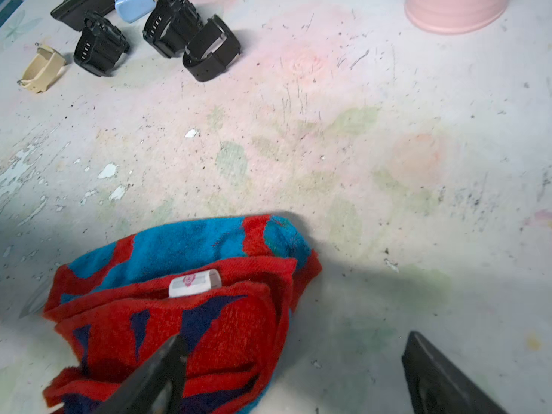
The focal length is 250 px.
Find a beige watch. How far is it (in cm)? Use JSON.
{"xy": [41, 73], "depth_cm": 35.6}
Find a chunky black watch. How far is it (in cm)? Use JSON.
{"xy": [173, 24], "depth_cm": 30.1}
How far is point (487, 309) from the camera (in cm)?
15.4
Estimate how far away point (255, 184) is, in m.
0.225
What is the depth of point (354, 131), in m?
0.224
